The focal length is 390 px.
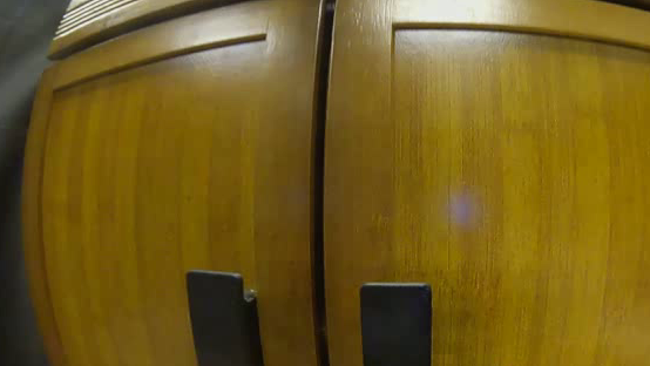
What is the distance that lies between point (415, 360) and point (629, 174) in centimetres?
15.7

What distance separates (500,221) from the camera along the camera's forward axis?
0.168 metres

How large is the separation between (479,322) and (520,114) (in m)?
0.125

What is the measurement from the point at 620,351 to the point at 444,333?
0.359 feet

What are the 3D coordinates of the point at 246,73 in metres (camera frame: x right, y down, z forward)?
(-0.049, -0.074, 0.211)

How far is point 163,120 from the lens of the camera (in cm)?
22.3

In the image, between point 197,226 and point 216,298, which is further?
point 197,226

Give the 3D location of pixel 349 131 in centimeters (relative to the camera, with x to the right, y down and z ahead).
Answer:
(1.2, -3.0, 19.3)

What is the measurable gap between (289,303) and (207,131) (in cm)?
12.1

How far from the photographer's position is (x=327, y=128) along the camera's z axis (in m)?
0.196

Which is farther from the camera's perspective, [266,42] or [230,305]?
[266,42]

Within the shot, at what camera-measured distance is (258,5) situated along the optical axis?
8.61 inches

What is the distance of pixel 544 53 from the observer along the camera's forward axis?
16.7cm

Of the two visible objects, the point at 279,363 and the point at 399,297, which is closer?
the point at 399,297

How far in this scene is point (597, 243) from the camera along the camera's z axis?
0.152m

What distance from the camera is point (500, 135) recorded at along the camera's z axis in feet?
0.563

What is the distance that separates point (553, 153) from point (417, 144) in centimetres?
7.1

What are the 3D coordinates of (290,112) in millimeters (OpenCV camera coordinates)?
(-20, -44, 202)

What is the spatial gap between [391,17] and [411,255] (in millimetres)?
151

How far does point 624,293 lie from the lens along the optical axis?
0.144 meters

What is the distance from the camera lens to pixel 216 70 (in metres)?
0.217
